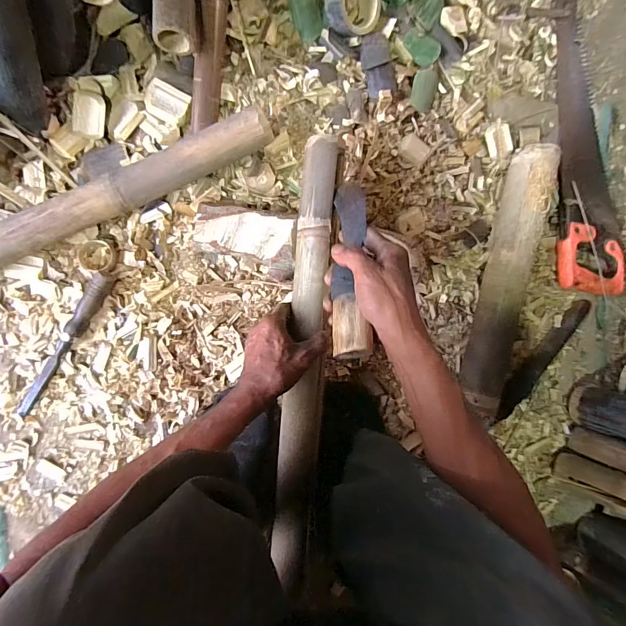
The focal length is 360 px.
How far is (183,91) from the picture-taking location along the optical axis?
518 millimetres

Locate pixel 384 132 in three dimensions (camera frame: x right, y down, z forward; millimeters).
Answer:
(112, -282, 568)

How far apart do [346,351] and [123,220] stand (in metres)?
0.39

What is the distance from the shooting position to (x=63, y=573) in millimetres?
157

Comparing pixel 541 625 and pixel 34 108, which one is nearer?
pixel 541 625

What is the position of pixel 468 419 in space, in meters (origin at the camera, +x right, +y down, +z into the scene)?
(0.147, 0.101, 0.345)

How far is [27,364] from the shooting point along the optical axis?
1.689ft

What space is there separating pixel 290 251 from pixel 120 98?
0.33m

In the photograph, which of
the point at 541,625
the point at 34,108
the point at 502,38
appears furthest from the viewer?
the point at 502,38

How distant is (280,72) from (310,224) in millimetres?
256

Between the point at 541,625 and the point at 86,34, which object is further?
the point at 86,34

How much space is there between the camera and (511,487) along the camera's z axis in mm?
336

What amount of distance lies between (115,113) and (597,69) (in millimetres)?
786

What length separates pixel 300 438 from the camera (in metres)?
0.49

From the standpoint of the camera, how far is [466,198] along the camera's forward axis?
587mm

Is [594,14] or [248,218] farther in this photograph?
[594,14]

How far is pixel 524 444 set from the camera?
1.991 ft

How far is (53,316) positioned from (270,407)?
337 mm

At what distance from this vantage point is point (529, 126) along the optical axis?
0.59 meters

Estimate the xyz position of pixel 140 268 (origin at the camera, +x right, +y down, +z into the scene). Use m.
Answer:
(-0.248, -0.064, 0.524)

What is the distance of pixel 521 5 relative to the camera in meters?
0.59

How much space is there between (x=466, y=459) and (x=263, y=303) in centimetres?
34.3

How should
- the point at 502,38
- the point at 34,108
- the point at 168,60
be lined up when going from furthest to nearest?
the point at 502,38 > the point at 168,60 > the point at 34,108
